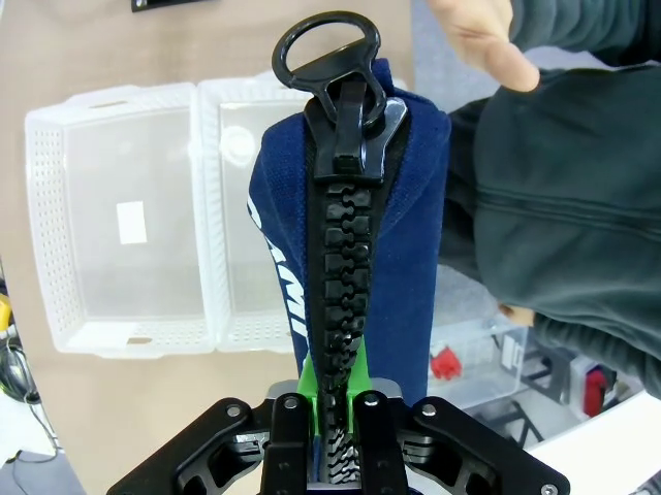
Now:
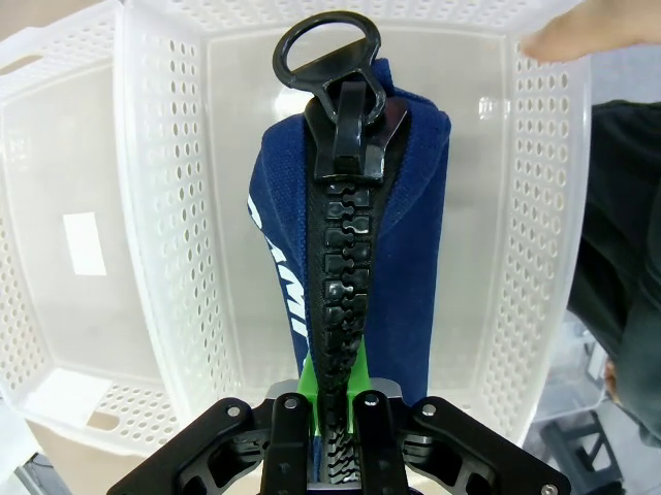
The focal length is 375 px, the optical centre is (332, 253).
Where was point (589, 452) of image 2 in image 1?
[517, 437]
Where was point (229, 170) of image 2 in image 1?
[232, 176]
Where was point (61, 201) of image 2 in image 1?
[116, 195]
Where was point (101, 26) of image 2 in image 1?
[177, 93]
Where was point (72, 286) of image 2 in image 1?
[117, 252]
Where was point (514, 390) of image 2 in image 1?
hidden
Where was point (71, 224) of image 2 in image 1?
[122, 209]
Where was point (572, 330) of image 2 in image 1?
[481, 328]
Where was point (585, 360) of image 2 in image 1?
[497, 353]
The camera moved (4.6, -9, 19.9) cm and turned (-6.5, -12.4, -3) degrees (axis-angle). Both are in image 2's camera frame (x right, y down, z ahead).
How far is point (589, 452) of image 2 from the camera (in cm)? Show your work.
Same point in image 1: (517, 437)
Lens distortion: too large to triangulate
Depth by eye ≈ 130.0 cm
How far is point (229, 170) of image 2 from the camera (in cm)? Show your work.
Same point in image 1: (232, 176)
Lens distortion: small
Without the rotation = (232, 176) rotated by (6.5, 12.4, 3) degrees = (319, 131)
Disparity in x = 319 − 229 = 90 px
Pixels from centre = 319 − 332 = -13 px
Depth = (focal length × move right − pixels from centre × move ahead) / disparity = (375 × 4.6 − (-13) × 19.9) / 90 = (1725 − (-258.7)) / 90 = 1983.7 / 90 = 22.0 cm
